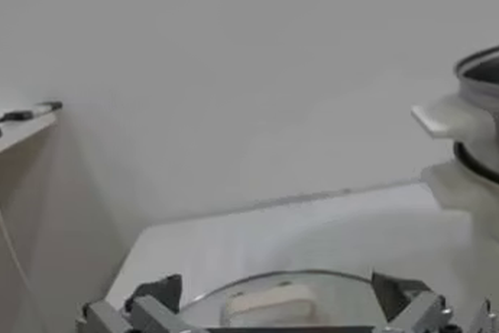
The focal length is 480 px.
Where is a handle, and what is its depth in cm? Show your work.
Location: (456, 120)
Edge pixels: (415, 117), (492, 117)
Apparent size = 492 - 415 = 77 px
Real size ≈ 6.1 cm
Depth = focal length × real size / apparent size = 480 × 6.1 / 77 = 38.0 cm
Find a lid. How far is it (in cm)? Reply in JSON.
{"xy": [304, 297], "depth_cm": 39.9}
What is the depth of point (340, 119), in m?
0.723
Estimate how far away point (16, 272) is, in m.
0.831
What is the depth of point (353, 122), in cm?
72.4
